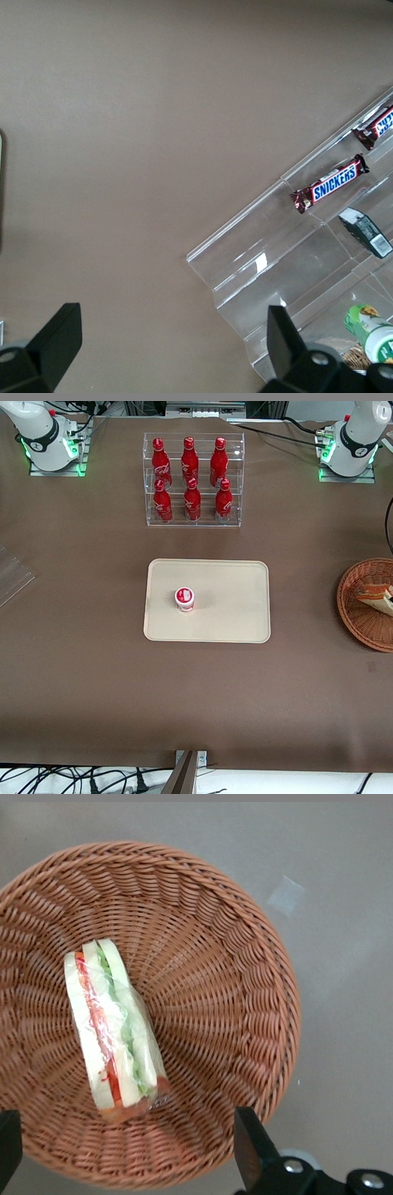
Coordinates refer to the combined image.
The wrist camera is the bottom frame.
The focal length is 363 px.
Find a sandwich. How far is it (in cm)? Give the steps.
Position in the image: (113, 1032)
Edge pixels: (79, 1037), (149, 1020)
Apparent size = √((149 − 79)² + (1037 − 1020)²) = 72 px
Real size ≈ 5.2 cm
Distance from the camera = focal length × real size / apparent size = 363 × 5.2 / 72 = 26.2 cm
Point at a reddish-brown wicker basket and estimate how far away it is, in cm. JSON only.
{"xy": [224, 994], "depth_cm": 33.1}
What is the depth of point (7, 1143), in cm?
13.2
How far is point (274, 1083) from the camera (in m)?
0.291
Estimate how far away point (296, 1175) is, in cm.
9.8
